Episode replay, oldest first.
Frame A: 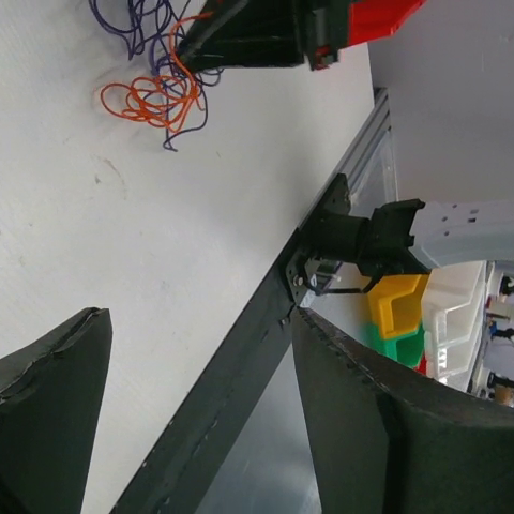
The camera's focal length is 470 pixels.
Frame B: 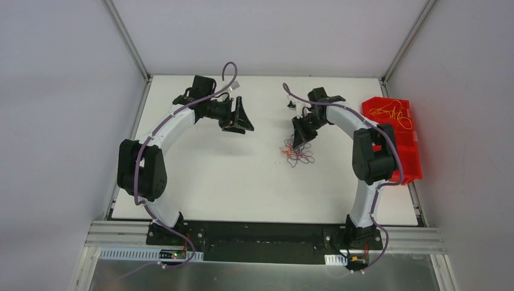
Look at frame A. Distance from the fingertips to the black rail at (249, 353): 40.2 centimetres.
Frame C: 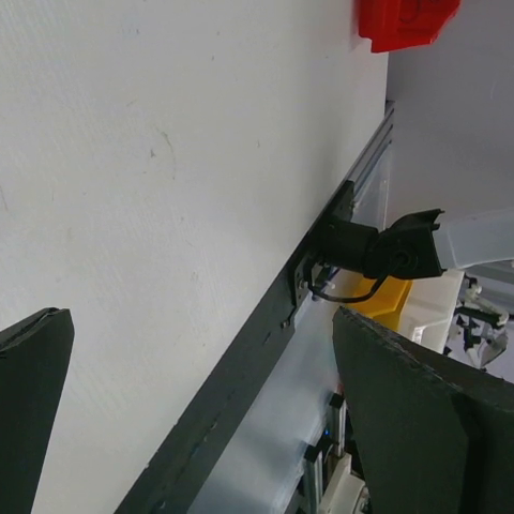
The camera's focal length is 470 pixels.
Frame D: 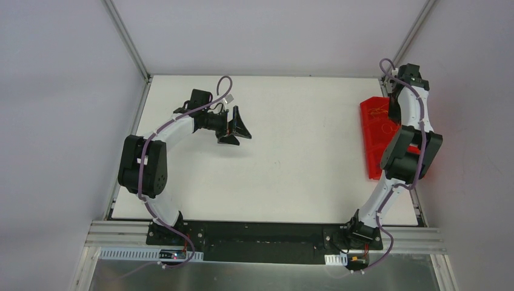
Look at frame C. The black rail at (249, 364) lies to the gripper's right.
